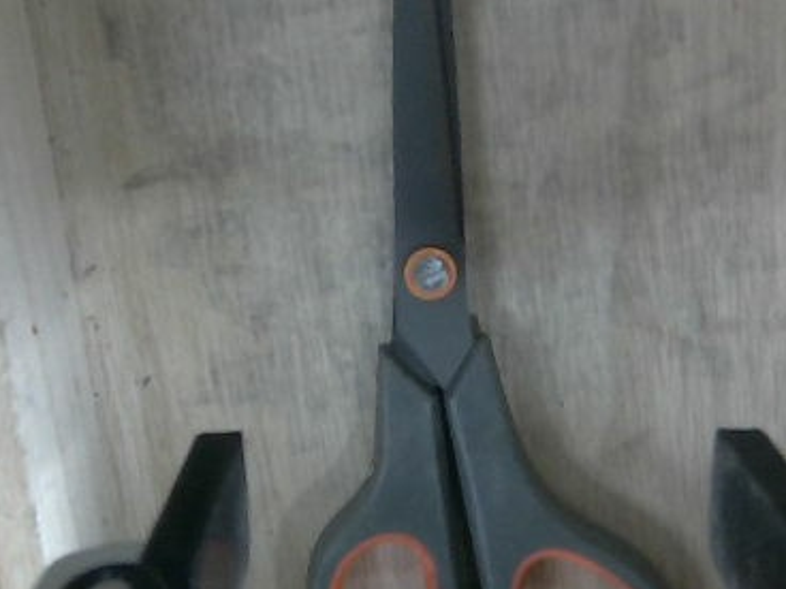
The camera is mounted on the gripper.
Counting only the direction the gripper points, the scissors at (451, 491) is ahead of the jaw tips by 0.040m.
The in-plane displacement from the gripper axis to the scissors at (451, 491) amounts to 0.004m left and 0.026m down.
